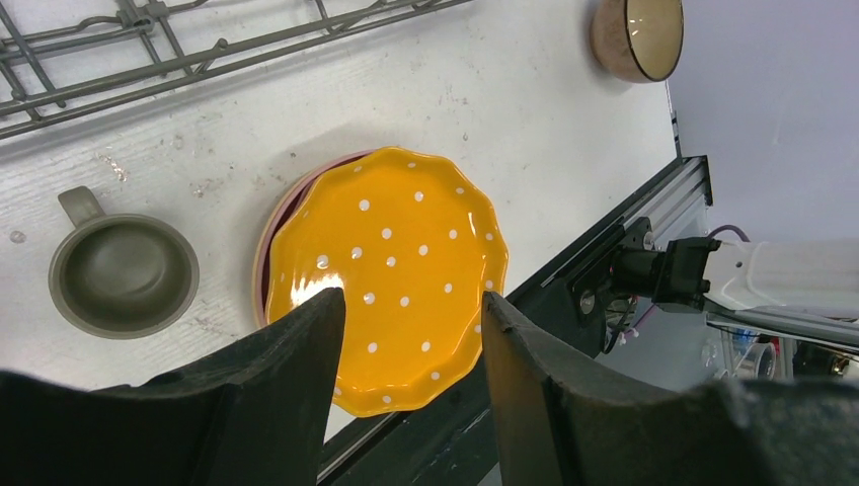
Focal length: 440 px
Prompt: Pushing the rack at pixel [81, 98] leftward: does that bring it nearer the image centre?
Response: no

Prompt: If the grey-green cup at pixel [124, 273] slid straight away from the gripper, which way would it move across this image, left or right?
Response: left

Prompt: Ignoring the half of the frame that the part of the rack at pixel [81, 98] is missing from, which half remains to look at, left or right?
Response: left

